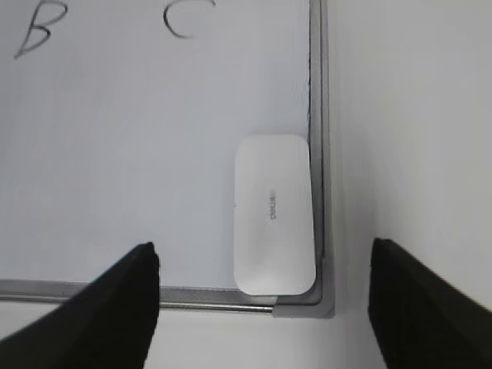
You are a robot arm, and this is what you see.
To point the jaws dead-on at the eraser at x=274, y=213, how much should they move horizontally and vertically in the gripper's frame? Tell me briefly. You'd move 1.3 cm right and 8.5 cm down.
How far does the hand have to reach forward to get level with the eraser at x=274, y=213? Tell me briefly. Looks like 19.0 cm.
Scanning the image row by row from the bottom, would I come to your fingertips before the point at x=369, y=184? Yes.
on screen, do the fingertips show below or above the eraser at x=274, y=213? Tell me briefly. In the photo, the fingertips are below the eraser at x=274, y=213.
